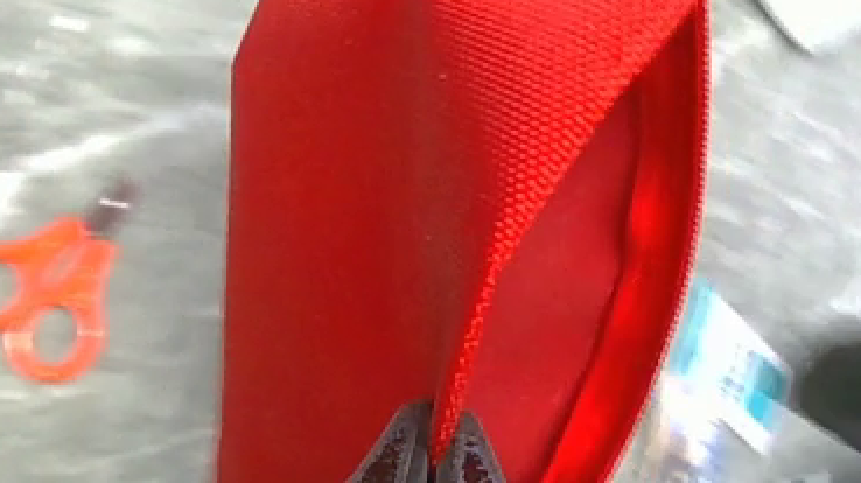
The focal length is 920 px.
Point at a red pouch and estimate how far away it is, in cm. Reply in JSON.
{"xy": [470, 176], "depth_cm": 11.8}
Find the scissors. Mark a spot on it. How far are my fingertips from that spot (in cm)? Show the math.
Where the fingertips would meet: pixel (443, 429), depth: about 14.9 cm
Scissors: pixel (59, 267), depth: about 27.9 cm
Forward = object depth - fingertip depth = 27.9 - 14.9 = 13.0 cm
Right of the fingertips: about -12.3 cm
Down from the fingertips: about -3.4 cm
Straight-line distance = sqrt(forward^2 + right^2 + down^2) = sqrt(13.0^2 + (-12.3)^2 + (-3.4)^2) = 18.2 cm
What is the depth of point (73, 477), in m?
0.279
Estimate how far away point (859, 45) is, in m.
0.635
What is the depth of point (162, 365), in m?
0.299
